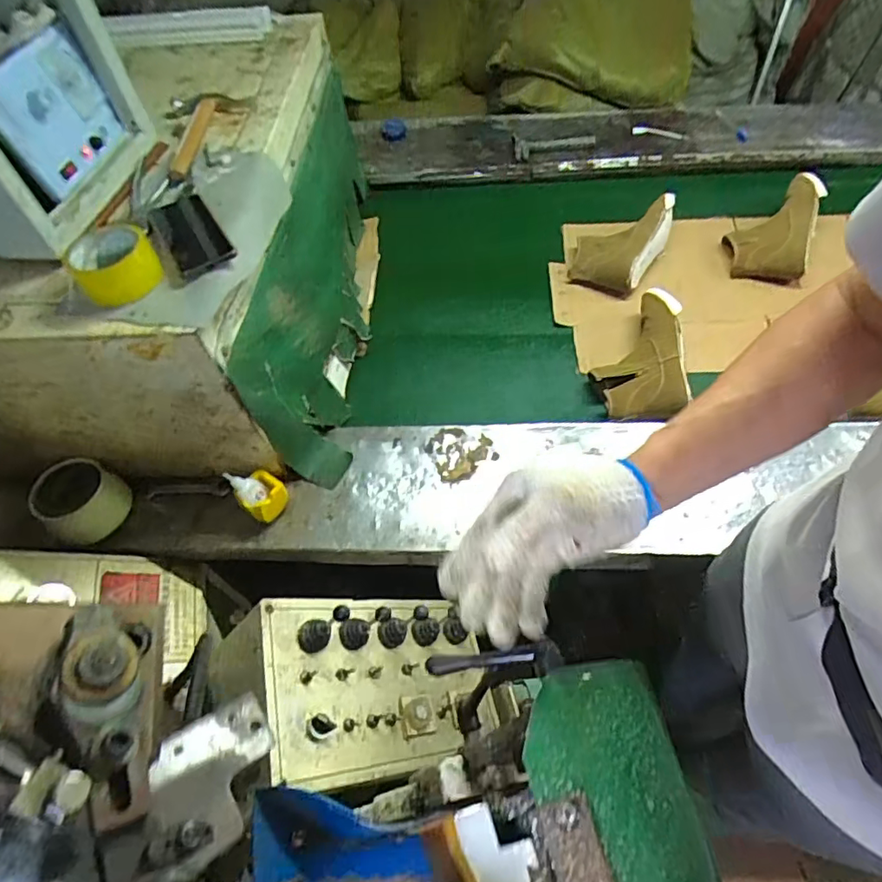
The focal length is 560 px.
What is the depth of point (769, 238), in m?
1.11
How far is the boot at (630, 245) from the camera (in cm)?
117.4
